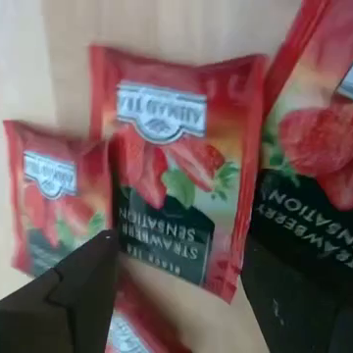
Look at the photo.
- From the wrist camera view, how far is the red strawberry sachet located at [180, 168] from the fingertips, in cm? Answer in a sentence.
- The gap from the gripper tips to the red strawberry sachet located at [180, 168] is around 3 cm.
